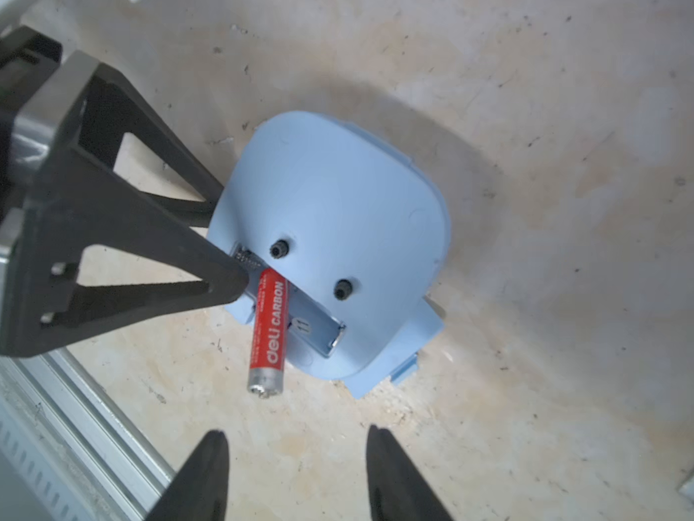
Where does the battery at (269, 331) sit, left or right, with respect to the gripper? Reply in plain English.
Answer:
To reach the battery at (269, 331), the hand has to go left.
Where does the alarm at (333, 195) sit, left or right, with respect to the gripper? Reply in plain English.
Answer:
To reach the alarm at (333, 195), the hand has to go right.
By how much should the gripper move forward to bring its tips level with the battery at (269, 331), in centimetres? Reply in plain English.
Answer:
Moving straight along its axis, the tool tip reaches the level of the battery at (269, 331) after 3.8 cm.
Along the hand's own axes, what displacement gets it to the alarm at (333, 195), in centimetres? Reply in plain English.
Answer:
In the end effector's own frame, reaching the alarm at (333, 195) takes a move of 1.2 cm right, 4.7 cm up and 5.7 cm forward.
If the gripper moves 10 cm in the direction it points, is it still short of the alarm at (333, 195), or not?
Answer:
no
